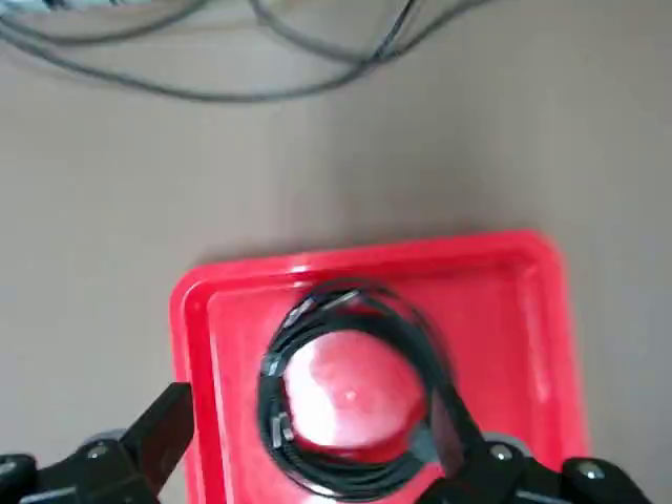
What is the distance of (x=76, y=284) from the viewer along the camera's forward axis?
1.232 feet

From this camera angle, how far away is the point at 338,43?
0.377 meters

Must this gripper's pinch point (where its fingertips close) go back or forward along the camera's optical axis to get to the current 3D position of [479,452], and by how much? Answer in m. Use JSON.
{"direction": "back", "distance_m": 0.059}

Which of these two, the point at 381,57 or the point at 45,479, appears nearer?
the point at 45,479

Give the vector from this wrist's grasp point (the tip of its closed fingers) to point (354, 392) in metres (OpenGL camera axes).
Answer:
(0.023, -0.071, -0.212)

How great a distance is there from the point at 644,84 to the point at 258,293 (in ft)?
1.316

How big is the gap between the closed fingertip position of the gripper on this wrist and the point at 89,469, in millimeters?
81

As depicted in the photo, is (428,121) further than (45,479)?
Yes

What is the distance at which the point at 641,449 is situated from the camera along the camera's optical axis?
36.1 centimetres

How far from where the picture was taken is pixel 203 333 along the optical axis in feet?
1.196

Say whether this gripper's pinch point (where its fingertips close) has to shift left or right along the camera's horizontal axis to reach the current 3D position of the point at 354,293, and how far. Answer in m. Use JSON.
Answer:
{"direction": "right", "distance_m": 0.022}

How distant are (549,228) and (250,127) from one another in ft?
0.949

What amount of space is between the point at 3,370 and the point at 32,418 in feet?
0.170

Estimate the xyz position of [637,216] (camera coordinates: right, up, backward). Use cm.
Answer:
(27.3, 3.7, -36.7)

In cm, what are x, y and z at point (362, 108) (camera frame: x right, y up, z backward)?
(2.3, 13.8, -37.5)

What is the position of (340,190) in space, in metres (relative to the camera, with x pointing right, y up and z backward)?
(0.003, 0.062, -0.373)

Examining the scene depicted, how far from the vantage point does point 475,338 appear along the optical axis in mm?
366

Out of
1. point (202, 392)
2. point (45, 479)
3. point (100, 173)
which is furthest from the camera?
point (100, 173)

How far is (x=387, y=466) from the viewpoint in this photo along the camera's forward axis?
0.341 metres

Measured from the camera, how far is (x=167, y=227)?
1.232 feet

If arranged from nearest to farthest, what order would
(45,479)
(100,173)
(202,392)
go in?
1. (45,479)
2. (202,392)
3. (100,173)

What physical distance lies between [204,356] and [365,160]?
0.751 ft

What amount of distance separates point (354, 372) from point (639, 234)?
0.288 meters

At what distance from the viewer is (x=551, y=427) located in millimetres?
350

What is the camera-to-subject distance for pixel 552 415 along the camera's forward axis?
1.144 feet

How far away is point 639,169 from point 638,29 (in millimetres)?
129

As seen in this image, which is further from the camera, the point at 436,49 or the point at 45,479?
the point at 436,49
